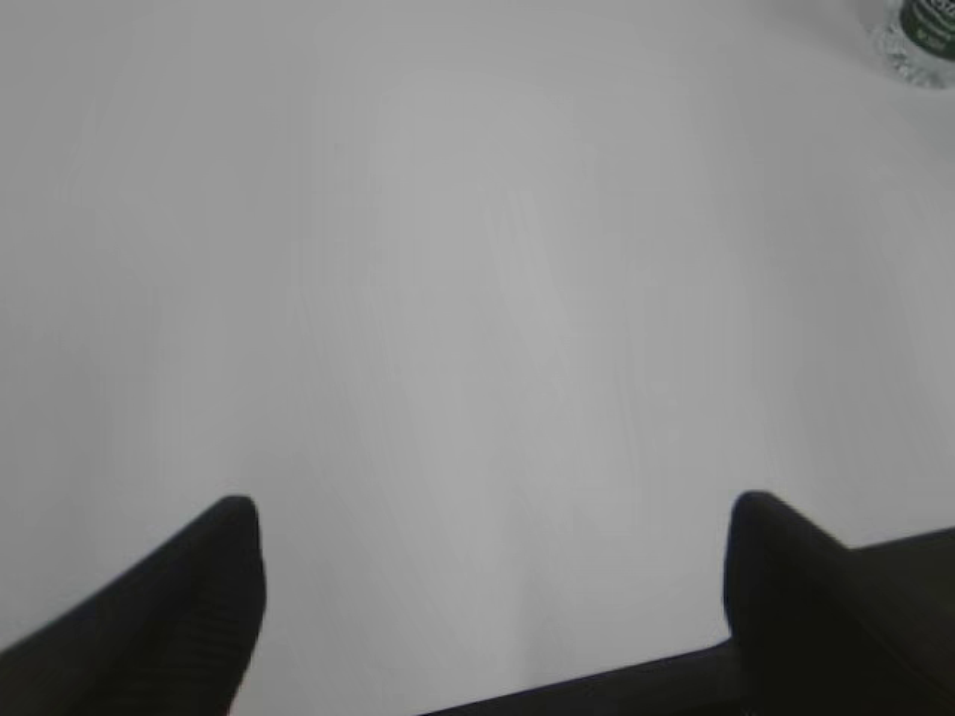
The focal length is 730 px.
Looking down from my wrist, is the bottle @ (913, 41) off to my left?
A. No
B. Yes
A.
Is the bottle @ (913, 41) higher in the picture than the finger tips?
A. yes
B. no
A.
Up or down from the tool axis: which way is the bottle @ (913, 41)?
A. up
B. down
A.
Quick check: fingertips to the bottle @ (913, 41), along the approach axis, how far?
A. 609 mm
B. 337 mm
B.
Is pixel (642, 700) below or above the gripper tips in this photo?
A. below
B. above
A.
